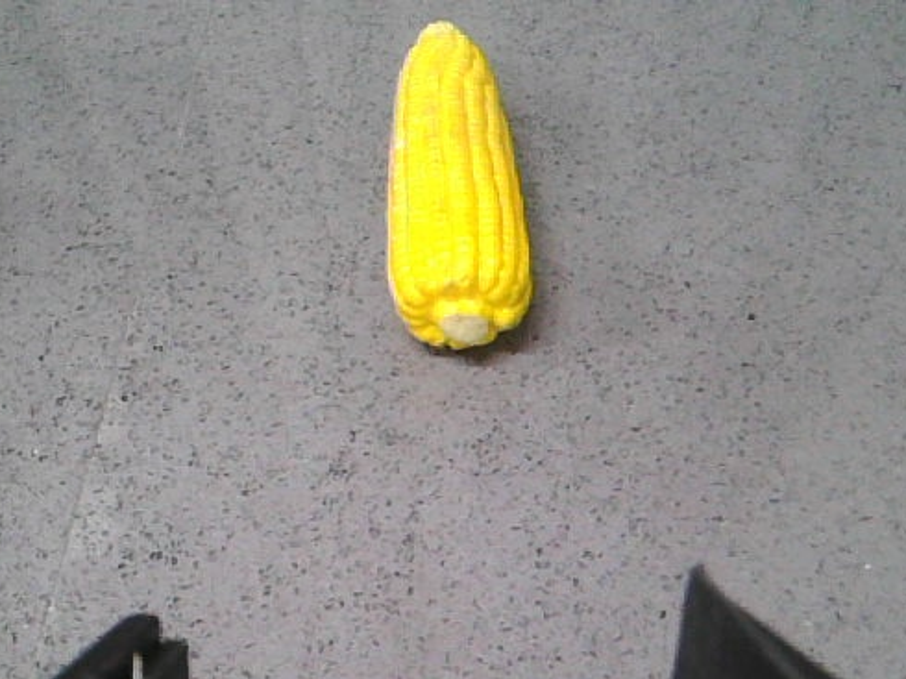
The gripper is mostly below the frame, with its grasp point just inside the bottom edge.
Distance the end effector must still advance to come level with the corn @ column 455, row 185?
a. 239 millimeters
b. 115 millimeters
a.
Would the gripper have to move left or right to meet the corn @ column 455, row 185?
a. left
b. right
b.
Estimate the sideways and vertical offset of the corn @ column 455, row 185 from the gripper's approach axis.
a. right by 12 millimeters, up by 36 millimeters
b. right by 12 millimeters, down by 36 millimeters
a.
